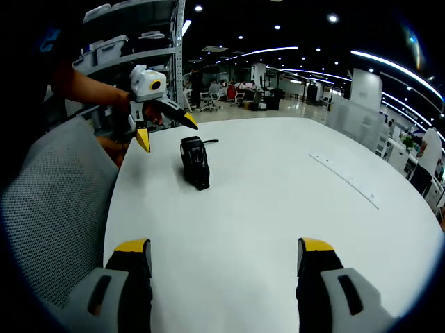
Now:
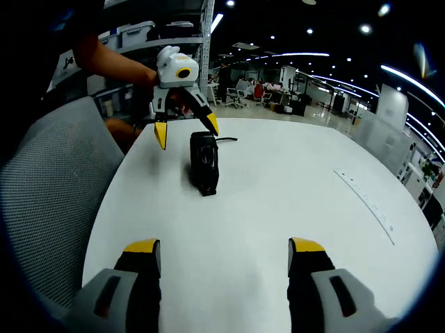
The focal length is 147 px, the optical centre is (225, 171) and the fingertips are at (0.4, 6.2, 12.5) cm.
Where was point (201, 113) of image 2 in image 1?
[178, 116]
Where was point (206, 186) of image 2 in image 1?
[201, 181]
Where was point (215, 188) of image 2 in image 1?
[208, 182]
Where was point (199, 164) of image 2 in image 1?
[192, 164]
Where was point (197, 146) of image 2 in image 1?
[188, 148]
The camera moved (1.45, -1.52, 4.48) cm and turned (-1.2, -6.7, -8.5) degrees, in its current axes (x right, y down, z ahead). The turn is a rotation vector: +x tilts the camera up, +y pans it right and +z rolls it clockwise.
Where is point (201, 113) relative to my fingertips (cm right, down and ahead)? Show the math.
In image 1: (178, 116)
Lens distortion: small
Without the rotation = (178, 116) rotated by (1.2, 6.7, 8.5) degrees = (205, 109)
Parallax in x = 205 - 201 = 4 px, too small to triangulate
Estimated depth ≈ 26.5 cm
Right of the camera ≈ -4.6 cm
Down from the camera ≈ -11.1 cm
Offset = (right, down, depth) - fingertips = (-4.6, -11.1, 26.5) - (0.4, 6.2, 12.5) = (-5.0, -17.3, 14.0) cm
Would closing now pinch that exact spot? no
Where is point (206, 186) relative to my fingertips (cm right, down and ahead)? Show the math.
In image 1: (201, 181)
Lens distortion: too large to triangulate
Estimated depth ≈ 24.5 cm
Right of the camera = (x - centre x) × depth / focal length = (206 - 225) × 24.5 / 147 = -3.2 cm
Down from the camera = (y - centre y) × depth / focal length = (186 - 171) × 24.5 / 147 = 2.5 cm
Offset = (right, down, depth) - fingertips = (-3.2, 2.5, 24.5) - (0.4, 6.2, 12.5) = (-3.6, -3.7, 12.0) cm
Would closing now pinch that exact spot? no
